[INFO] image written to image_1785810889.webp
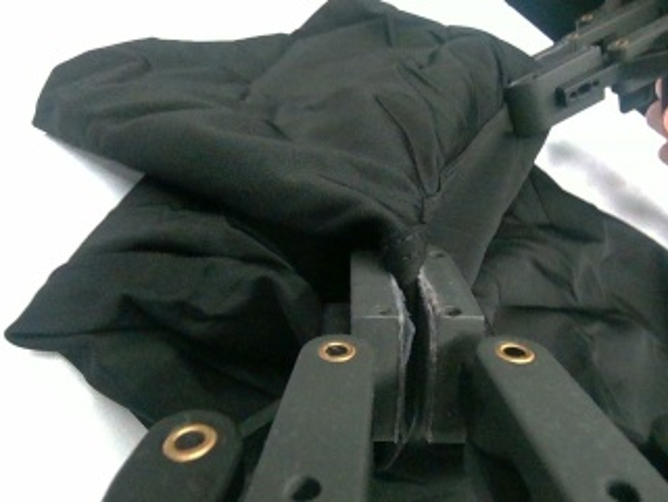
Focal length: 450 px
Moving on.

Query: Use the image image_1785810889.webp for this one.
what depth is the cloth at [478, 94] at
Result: 19 cm.
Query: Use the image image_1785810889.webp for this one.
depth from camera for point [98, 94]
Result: 13 cm.
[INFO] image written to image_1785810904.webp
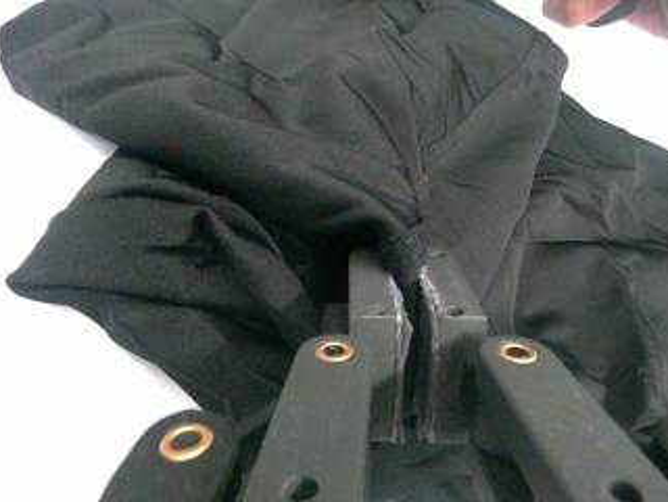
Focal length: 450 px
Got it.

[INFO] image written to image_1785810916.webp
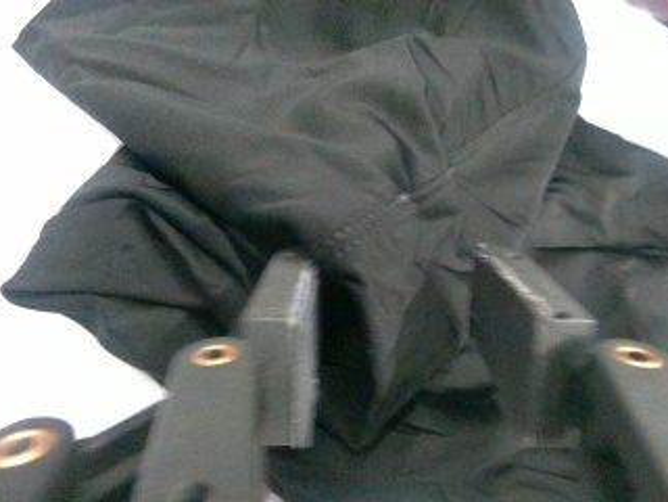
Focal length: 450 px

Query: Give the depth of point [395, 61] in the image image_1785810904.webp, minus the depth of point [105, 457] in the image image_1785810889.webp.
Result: 7 cm.
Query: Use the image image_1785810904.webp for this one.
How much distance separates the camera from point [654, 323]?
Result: 15 cm.
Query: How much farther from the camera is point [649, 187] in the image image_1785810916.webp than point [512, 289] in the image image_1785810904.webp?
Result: 6 cm.
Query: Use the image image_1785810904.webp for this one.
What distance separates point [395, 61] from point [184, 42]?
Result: 8 cm.
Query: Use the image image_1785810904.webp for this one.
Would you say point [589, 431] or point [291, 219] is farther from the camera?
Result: Point [291, 219].
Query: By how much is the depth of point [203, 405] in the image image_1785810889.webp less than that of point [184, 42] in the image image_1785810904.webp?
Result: 5 cm.
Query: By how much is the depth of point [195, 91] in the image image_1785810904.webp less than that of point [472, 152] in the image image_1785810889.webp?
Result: 5 cm.
